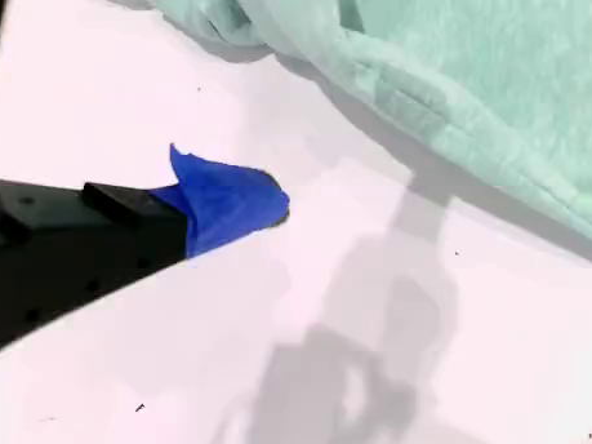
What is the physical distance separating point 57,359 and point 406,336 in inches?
6.50

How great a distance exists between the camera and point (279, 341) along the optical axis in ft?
0.588

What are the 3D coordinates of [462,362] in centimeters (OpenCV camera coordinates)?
(4.9, 4.1, 14.8)

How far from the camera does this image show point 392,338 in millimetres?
159

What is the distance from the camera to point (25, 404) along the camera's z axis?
9.33 inches

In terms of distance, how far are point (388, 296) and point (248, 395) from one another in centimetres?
6.4

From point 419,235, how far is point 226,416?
0.314 ft

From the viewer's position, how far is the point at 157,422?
7.71 inches

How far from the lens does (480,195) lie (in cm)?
15.2

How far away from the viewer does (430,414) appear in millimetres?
150

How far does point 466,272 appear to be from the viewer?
5.96 inches

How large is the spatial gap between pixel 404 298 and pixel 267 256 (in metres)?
0.054

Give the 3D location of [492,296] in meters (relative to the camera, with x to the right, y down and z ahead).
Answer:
(0.057, 0.022, 0.147)

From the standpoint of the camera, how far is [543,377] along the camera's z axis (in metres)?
0.137
